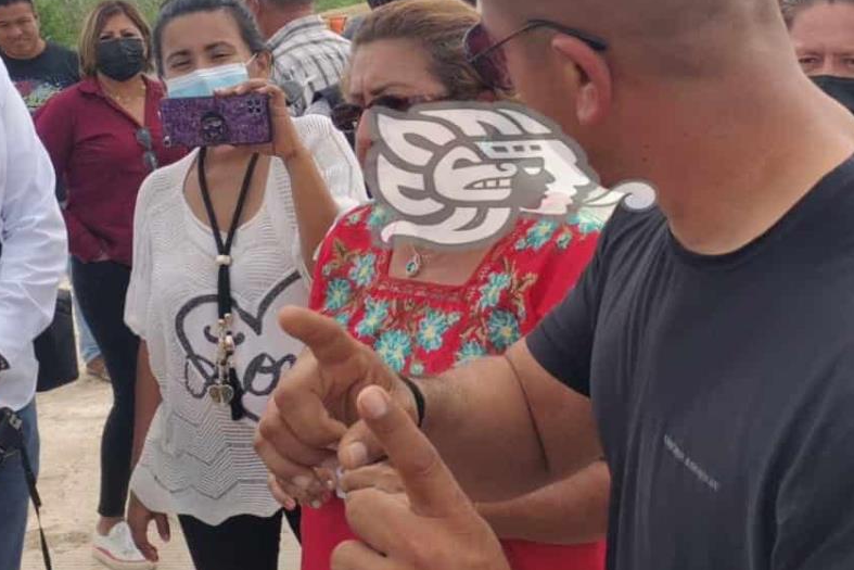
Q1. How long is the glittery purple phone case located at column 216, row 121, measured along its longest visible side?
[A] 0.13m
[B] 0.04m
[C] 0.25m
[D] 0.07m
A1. A

